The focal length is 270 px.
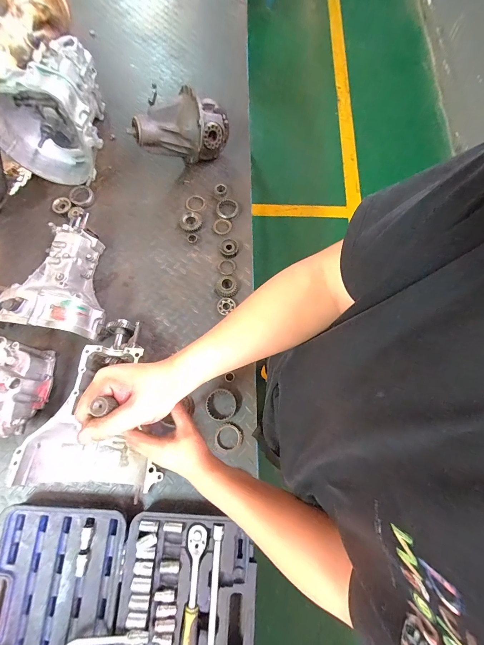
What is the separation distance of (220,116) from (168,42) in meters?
0.622

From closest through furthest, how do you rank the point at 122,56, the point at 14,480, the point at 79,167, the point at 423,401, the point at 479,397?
the point at 479,397 < the point at 423,401 < the point at 14,480 < the point at 79,167 < the point at 122,56

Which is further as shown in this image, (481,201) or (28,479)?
(28,479)

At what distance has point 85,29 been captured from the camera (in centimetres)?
107.8

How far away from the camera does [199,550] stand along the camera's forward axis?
578 millimetres

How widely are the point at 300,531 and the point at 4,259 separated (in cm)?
108.7

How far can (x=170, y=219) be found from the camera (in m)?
0.878

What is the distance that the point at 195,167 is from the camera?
0.894m

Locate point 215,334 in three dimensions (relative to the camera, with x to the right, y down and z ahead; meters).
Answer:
(-0.032, 0.014, 0.325)

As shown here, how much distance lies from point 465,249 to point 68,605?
888 millimetres

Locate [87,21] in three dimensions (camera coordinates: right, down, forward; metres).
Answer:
(-0.608, -1.186, 1.082)

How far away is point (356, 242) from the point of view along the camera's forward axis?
0.280m

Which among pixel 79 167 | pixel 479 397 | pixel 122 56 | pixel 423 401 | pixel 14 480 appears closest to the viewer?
pixel 479 397

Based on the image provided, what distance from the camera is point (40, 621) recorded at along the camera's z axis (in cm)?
55.7

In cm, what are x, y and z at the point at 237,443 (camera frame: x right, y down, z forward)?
(-1.0, 29.6, 67.3)

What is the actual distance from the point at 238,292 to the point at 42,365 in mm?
541

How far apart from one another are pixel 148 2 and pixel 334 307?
1.617m

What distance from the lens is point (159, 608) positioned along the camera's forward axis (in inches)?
21.98

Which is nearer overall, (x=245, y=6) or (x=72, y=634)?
(x=72, y=634)

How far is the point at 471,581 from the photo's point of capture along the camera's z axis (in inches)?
6.47

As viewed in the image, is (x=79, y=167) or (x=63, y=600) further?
(x=79, y=167)

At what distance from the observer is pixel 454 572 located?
0.569 feet

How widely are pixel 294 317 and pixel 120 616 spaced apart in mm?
708
